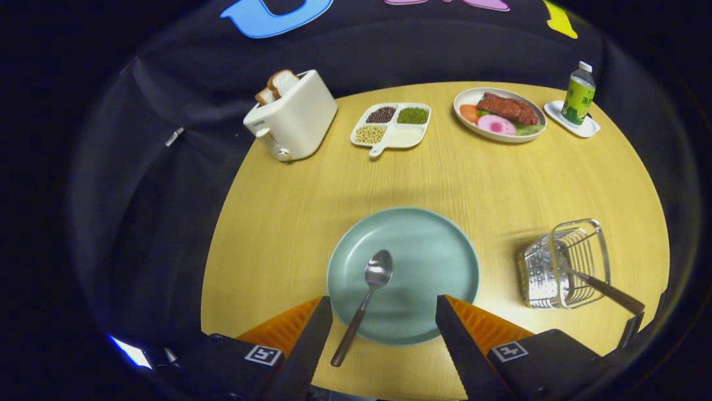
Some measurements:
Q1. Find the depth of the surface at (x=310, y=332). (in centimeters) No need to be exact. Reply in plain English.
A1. The surface at (x=310, y=332) sits 9 cm from the camera.

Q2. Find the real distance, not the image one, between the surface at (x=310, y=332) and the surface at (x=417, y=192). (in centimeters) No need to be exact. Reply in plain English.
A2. The real-world distance between the surface at (x=310, y=332) and the surface at (x=417, y=192) is approximately 29 cm.

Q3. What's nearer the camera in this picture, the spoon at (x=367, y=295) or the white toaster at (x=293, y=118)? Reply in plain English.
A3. In this photo, of the spoon at (x=367, y=295) and the white toaster at (x=293, y=118), the one closer to the camera is the spoon.

